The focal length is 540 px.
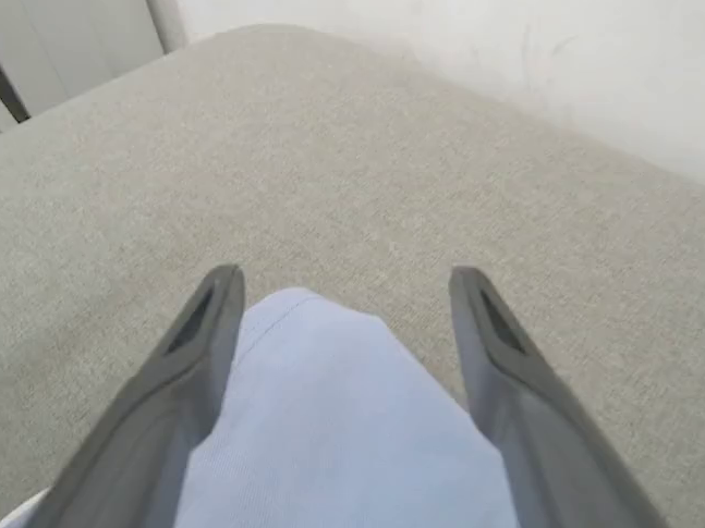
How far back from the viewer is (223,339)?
0.093 metres

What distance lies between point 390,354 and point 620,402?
0.339 feet

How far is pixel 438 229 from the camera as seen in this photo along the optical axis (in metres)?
0.318

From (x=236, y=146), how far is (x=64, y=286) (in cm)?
14.9

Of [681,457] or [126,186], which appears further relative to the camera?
[126,186]

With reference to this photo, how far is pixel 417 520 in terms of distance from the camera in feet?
0.707

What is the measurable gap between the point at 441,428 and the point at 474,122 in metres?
0.258

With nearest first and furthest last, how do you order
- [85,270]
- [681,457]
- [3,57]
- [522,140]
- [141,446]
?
1. [141,446]
2. [681,457]
3. [85,270]
4. [522,140]
5. [3,57]

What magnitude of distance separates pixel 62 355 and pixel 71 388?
0.072 feet

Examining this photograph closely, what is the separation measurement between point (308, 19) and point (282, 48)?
28.5 cm

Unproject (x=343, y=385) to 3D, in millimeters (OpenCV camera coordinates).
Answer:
(-4, 55, 248)

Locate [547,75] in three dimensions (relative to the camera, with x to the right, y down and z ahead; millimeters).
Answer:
(203, -196, 544)

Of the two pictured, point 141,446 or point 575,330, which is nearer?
point 141,446

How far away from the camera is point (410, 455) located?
0.229 metres

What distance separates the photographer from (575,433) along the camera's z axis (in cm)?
7.5

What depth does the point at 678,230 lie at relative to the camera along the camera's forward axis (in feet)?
1.048

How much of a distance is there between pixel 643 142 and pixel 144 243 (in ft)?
1.533

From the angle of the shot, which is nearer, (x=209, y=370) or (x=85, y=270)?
(x=209, y=370)

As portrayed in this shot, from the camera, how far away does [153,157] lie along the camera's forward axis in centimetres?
38.0

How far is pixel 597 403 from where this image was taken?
24.3 centimetres

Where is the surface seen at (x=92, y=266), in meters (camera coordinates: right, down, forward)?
(-0.154, 0.001, 0.316)

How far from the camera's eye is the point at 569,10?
0.486 metres

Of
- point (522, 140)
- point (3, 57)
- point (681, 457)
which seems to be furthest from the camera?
point (3, 57)
